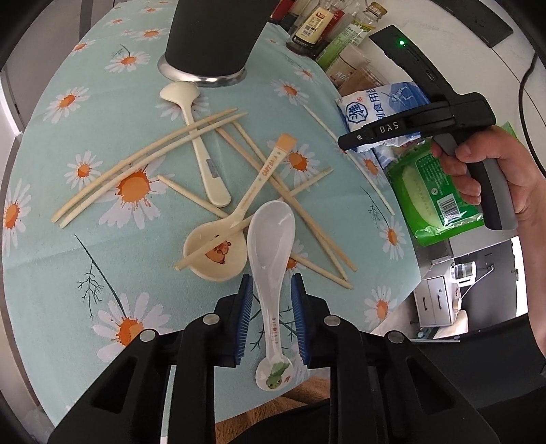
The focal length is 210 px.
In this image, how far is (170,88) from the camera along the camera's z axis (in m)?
0.154

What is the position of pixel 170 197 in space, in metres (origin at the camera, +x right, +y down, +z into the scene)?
(-0.076, -0.022, 0.140)

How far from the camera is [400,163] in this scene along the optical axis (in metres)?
0.275

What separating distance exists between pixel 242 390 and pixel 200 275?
0.295 ft

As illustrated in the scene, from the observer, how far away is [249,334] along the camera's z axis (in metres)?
0.135

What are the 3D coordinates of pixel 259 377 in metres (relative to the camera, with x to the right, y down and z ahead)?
(-0.010, 0.105, 0.122)

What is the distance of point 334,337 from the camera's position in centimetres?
6.8

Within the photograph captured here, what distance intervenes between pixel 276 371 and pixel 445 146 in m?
0.235

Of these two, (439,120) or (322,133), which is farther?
(322,133)

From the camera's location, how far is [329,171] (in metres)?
0.222

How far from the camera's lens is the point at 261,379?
0.122 meters

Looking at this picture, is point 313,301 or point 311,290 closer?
point 313,301

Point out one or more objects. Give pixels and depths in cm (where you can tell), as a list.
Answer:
- capybara spoon [218, 249]: 14.3 cm
- green sugar bag [433, 194]: 23.2 cm
- cream spoon [201, 150]: 15.9 cm
- daisy tablecloth [68, 191]
- white ceramic spoon [271, 249]: 14.5 cm
- black utensil holder [212, 37]

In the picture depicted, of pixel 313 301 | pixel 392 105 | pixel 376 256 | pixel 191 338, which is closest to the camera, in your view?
pixel 191 338

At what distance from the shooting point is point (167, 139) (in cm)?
14.7

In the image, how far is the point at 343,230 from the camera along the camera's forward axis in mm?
205

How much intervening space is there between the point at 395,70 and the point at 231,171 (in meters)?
0.363

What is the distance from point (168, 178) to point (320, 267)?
14.5 cm
